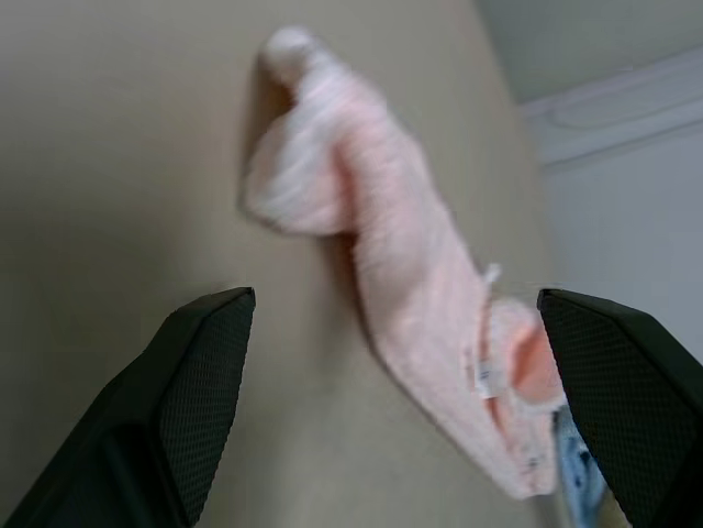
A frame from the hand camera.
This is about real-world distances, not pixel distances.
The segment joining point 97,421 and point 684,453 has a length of 8.3 cm.
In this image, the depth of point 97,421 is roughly 5.7 cm.
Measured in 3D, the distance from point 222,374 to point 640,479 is 7.5 cm.
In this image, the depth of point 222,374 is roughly 8.3 cm.
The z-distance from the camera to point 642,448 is 7.0 cm.
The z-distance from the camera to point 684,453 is 6.2 cm.
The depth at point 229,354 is 8.9 cm.
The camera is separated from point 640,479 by 7.0 cm.
